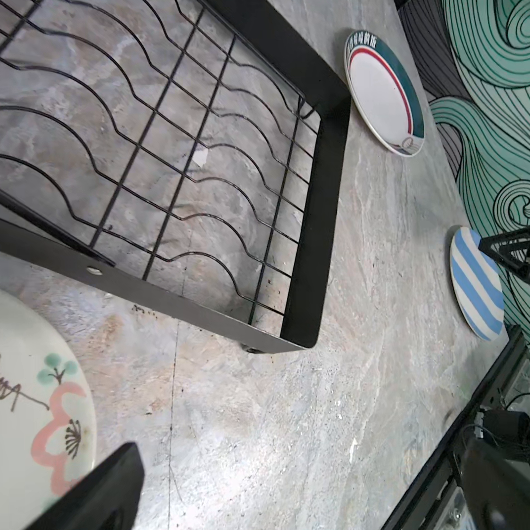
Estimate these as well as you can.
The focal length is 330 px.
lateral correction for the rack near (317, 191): right
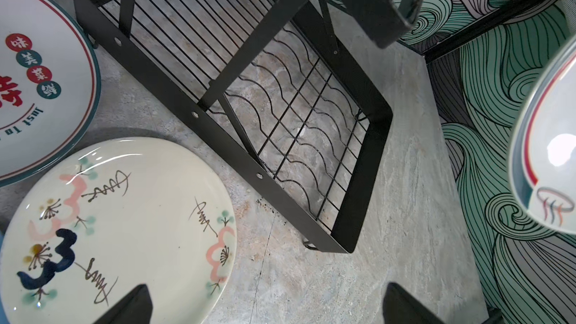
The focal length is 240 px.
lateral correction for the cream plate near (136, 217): left
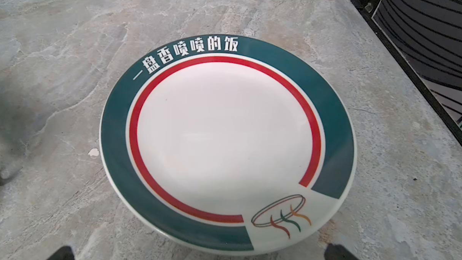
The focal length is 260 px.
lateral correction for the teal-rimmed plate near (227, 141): right
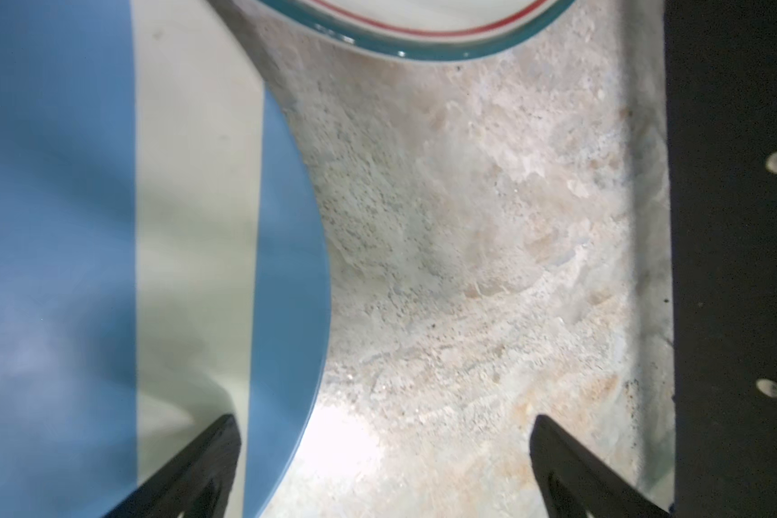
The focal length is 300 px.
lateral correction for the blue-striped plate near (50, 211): left
